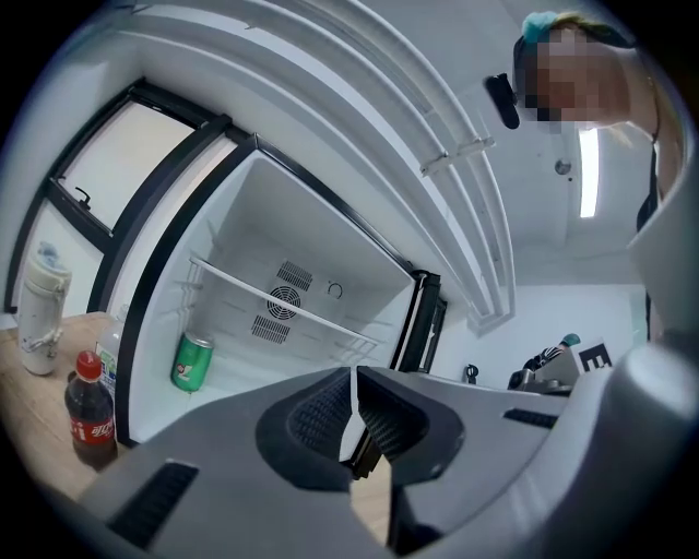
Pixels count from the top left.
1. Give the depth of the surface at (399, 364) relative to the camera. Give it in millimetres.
Roughly 297 millimetres.
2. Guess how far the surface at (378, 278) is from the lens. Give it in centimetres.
The camera is 38.0 centimetres from the surface at (378, 278).
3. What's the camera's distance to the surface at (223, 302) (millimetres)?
About 301 millimetres from the camera.
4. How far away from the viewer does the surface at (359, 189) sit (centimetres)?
Looks like 87.1 centimetres.
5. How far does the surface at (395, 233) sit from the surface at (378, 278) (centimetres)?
They're about 85.5 centimetres apart.
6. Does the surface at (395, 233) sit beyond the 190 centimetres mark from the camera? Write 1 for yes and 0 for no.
0
